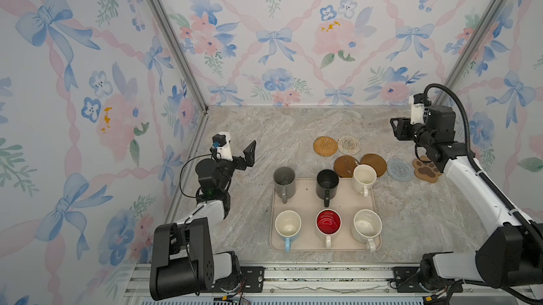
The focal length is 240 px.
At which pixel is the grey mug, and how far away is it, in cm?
(284, 177), 87.8 cm
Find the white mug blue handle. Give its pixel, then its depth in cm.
(288, 224), 84.7 cm
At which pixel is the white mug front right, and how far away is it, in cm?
(367, 224), 85.2 cm
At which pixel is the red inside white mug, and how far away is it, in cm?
(328, 221), 85.3 cm
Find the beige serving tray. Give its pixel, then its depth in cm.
(347, 202), 92.5 cm
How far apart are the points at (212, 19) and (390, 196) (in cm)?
96.1
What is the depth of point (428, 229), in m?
0.856
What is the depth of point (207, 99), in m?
1.233
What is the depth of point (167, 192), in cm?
96.5
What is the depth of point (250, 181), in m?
0.973
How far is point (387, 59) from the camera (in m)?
1.064
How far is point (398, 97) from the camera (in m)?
1.224
